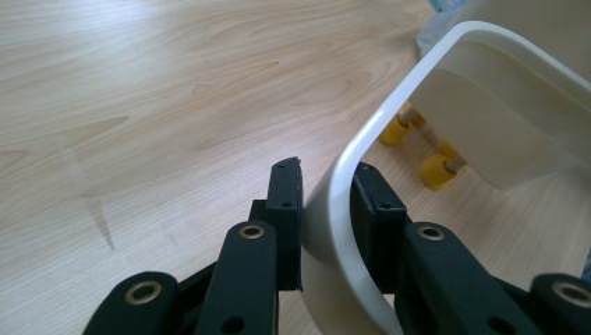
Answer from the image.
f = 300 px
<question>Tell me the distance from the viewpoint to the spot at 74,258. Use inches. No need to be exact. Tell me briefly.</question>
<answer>From the lens, the spot at 74,258 is about 8 in away.</answer>
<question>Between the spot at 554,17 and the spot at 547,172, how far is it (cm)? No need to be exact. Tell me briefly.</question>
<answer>The real-world distance between the spot at 547,172 and the spot at 554,17 is approximately 11 cm.</answer>
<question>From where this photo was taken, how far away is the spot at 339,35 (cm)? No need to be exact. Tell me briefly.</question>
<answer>In this image, the depth of the spot at 339,35 is roughly 42 cm.</answer>
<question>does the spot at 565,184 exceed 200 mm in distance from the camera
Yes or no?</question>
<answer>Yes</answer>
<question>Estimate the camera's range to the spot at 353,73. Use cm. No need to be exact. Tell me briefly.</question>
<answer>The camera is separated from the spot at 353,73 by 39 cm.</answer>
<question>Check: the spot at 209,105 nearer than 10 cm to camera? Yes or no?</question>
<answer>No</answer>
